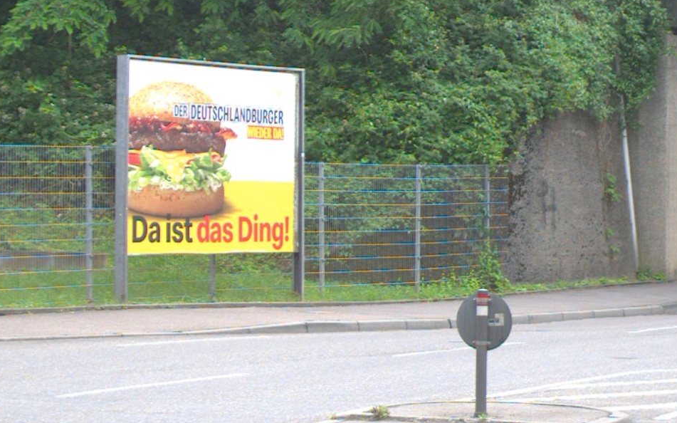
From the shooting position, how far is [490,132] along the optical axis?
3969 centimetres

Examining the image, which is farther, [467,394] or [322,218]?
[322,218]

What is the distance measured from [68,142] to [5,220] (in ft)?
8.91

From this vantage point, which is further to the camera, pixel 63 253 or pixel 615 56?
pixel 615 56

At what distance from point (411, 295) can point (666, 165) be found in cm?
833

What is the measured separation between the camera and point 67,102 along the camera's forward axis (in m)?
39.3

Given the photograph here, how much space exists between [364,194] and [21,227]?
5559 millimetres

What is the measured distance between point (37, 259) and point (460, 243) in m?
6.79

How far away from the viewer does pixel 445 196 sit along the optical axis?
3915cm

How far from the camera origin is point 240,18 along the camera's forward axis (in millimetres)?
41626

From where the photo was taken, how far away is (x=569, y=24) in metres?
41.5

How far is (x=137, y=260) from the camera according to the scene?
3218 centimetres

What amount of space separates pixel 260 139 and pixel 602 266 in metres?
9.69

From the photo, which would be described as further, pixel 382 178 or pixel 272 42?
pixel 272 42

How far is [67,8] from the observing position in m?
39.6

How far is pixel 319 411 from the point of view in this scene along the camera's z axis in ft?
61.2

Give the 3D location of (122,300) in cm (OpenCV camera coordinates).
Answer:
(-284, 115, 3204)

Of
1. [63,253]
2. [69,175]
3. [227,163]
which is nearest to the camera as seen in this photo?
[227,163]

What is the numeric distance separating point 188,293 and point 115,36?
280 inches

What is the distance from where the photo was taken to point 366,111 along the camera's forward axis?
40670mm

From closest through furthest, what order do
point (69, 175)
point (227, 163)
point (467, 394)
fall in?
point (467, 394), point (227, 163), point (69, 175)

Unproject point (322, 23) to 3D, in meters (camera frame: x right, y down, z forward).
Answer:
(-0.27, -3.10, 40.43)

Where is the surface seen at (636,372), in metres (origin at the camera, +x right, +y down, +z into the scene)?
(2.81, 1.51, 23.01)
